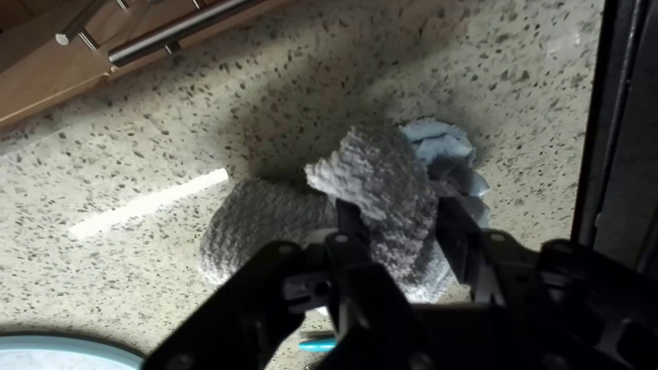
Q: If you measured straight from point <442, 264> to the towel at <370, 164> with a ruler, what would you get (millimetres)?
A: 58 mm.
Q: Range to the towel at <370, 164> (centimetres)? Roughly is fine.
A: 16 cm.
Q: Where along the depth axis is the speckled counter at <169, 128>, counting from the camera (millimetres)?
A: 187 mm.
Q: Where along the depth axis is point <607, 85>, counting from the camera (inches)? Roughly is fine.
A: 8 in.
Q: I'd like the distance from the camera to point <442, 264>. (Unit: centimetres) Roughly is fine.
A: 17 cm.
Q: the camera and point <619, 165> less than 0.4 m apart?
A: Yes.
